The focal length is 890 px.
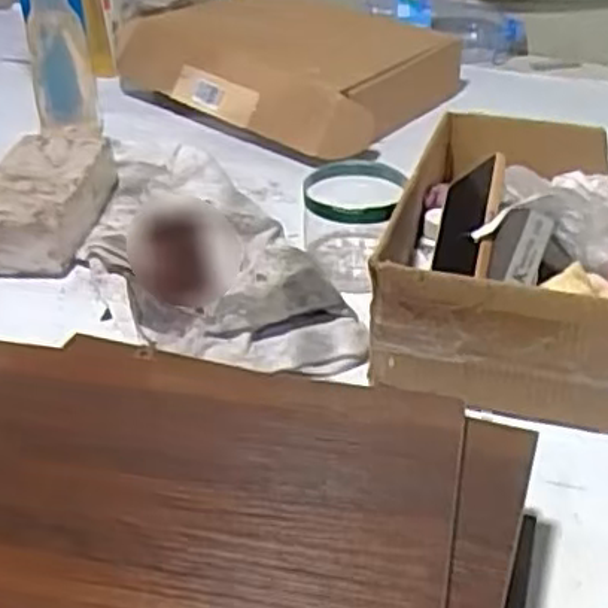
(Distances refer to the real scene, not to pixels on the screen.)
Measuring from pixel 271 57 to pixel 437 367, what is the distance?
62.1 cm

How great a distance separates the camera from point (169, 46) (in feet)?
4.490

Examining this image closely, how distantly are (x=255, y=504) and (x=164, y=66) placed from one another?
3.337ft

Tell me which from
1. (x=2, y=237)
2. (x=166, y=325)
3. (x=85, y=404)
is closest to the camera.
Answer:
(x=85, y=404)

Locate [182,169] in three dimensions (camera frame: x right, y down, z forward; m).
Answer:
(-0.150, -0.168, 1.120)

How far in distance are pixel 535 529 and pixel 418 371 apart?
6.64 inches

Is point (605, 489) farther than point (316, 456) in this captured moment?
Yes

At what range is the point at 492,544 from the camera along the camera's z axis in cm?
49.5

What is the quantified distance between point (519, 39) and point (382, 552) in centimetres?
114.3

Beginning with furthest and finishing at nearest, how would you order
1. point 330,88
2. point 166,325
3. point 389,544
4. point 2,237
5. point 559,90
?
point 559,90 → point 330,88 → point 2,237 → point 166,325 → point 389,544

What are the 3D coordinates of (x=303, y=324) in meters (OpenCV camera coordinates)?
(0.000, 0.018, 0.804)

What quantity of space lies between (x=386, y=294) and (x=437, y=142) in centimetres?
27.2

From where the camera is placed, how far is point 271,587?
18.25 inches

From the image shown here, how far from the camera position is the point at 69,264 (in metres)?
0.949

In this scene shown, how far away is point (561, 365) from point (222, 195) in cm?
50.3

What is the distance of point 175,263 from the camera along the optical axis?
0.874m

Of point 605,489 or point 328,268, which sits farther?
point 328,268

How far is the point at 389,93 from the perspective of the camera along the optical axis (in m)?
1.140

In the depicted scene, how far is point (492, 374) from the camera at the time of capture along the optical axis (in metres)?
0.702

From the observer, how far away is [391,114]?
1166 mm

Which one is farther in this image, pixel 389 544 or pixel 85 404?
pixel 85 404

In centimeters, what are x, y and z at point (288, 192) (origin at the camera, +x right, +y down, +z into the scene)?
(-1.9, -13.4, 108.3)

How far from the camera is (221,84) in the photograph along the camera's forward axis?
4.087 feet
